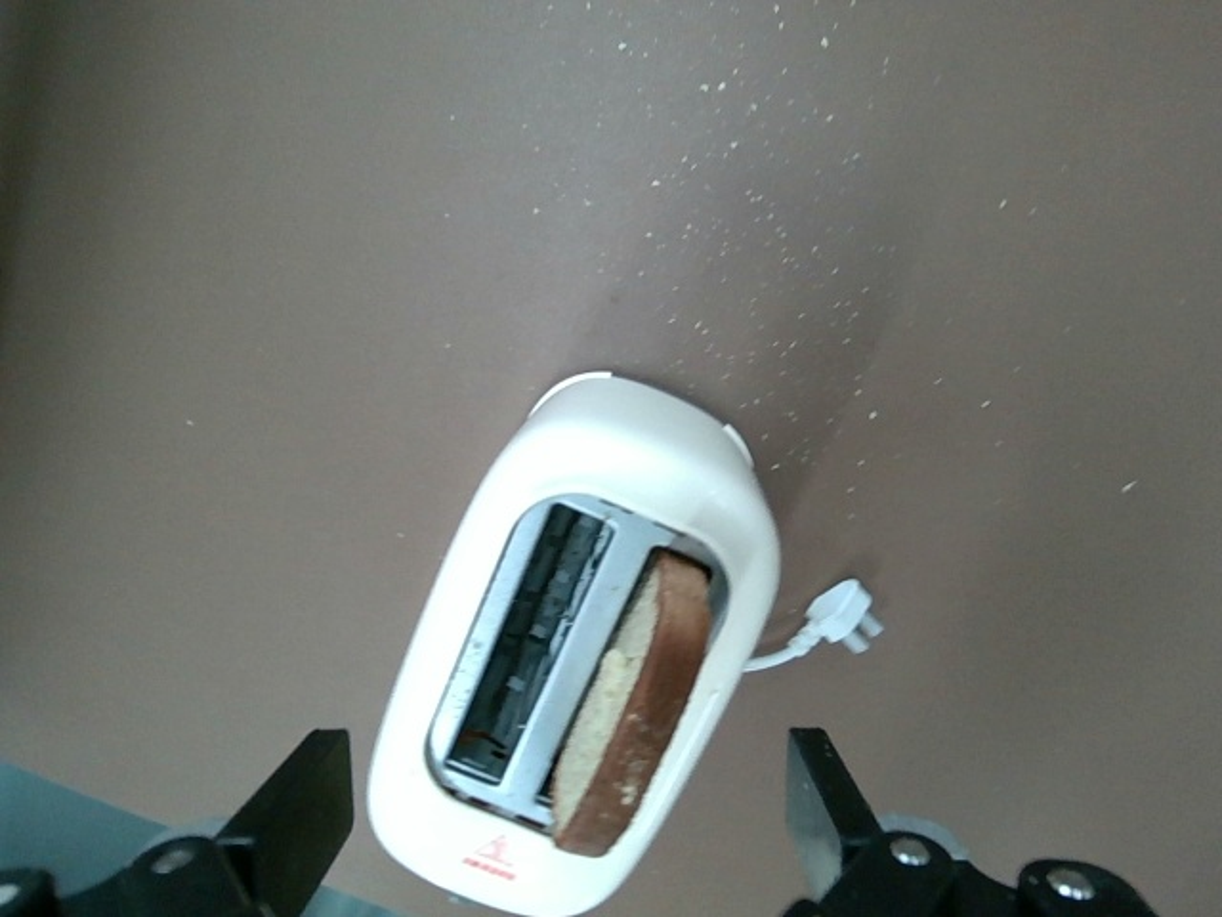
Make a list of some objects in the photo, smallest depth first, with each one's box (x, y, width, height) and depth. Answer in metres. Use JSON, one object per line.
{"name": "bread slice", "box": [552, 550, 158, 306], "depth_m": 0.232}
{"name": "white toaster", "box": [369, 373, 410, 544], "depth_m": 0.297}

